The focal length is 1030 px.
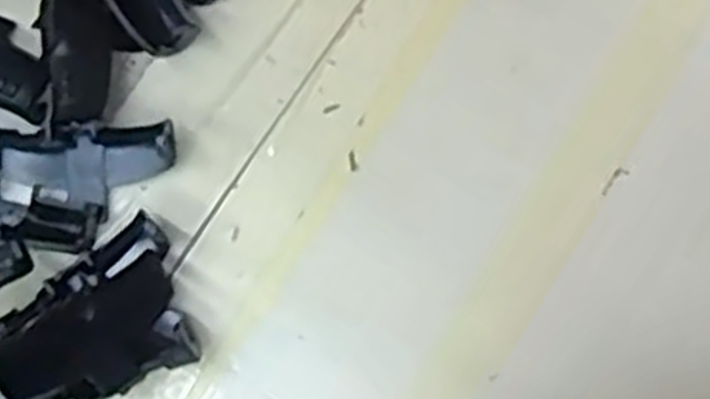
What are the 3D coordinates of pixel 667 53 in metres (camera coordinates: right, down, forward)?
(0.069, -0.032, 0.229)

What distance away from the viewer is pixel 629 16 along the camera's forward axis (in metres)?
0.231

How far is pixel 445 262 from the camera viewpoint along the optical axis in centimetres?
22.6

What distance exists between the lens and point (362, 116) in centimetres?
23.2

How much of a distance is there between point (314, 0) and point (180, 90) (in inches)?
1.46

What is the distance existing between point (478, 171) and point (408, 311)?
0.113 ft

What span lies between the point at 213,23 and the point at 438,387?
0.097m

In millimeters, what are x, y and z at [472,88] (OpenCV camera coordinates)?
(26, -25, 231)

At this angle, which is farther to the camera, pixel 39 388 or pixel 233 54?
pixel 233 54

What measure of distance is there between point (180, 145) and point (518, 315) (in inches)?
3.30

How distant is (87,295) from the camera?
220 mm

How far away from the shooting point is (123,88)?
0.236m

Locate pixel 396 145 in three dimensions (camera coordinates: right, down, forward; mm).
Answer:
(9, -12, 230)

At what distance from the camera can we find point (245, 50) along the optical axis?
235mm

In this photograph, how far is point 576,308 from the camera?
0.738 ft

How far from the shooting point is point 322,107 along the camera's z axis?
0.233m

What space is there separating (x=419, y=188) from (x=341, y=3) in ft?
0.153

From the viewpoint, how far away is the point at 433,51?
23.3cm

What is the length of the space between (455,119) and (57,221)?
0.300ft
